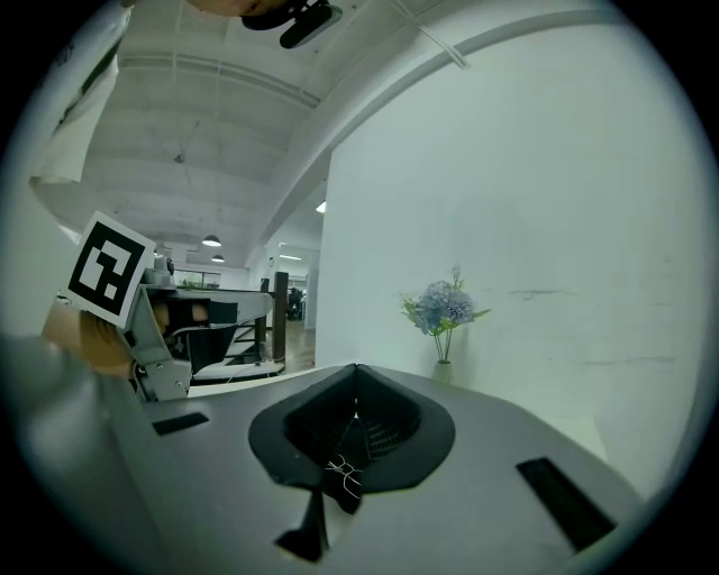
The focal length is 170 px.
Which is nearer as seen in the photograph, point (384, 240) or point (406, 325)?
point (406, 325)

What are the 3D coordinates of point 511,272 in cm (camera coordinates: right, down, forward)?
(35.7, -2.8, 32.0)

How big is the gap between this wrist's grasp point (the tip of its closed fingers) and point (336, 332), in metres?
0.76

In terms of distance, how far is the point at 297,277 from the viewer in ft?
13.68

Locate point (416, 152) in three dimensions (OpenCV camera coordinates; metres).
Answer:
(0.217, -0.506, 0.536)

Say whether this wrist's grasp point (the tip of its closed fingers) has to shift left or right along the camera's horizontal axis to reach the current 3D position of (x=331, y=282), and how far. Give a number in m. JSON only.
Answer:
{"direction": "left", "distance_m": 0.139}

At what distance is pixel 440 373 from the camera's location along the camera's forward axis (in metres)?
0.33

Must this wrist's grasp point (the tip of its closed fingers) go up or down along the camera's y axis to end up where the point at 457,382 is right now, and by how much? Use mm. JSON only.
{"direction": "down", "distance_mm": 216}

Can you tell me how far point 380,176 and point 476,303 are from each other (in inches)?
25.09

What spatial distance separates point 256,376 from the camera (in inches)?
62.69

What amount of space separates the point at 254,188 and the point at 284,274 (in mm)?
2919

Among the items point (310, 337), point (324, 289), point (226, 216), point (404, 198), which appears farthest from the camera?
point (226, 216)

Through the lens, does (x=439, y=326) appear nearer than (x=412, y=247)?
Yes

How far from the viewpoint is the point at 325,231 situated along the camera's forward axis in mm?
1007

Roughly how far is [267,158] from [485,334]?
12.403 feet

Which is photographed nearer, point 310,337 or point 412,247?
point 412,247

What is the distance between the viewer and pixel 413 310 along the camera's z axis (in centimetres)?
32.4

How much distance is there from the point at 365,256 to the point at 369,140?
2.170 feet

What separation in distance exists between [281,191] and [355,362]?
2.23 m

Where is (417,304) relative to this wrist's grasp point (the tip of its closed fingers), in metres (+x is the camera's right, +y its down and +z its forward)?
(0.119, -0.013, 0.212)

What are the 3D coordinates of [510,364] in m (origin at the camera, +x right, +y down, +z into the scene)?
(0.356, 0.189, 0.299)

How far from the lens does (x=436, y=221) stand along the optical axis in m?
0.48

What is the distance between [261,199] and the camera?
369.8cm

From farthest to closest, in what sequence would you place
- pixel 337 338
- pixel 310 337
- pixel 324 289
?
1. pixel 310 337
2. pixel 324 289
3. pixel 337 338

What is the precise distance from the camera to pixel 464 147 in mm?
397

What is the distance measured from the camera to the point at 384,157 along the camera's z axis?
2.180 ft

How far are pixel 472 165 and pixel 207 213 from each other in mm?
6022
